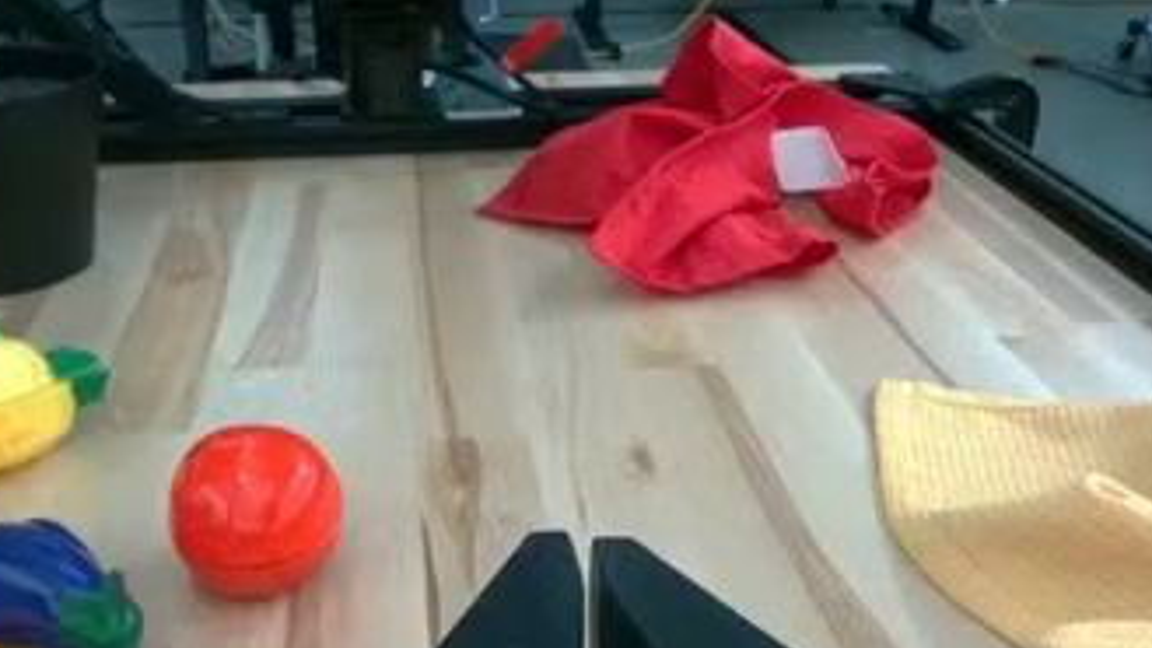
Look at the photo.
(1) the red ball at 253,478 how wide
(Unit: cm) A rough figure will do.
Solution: approximately 5 cm
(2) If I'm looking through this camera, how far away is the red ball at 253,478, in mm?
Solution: approximately 353 mm
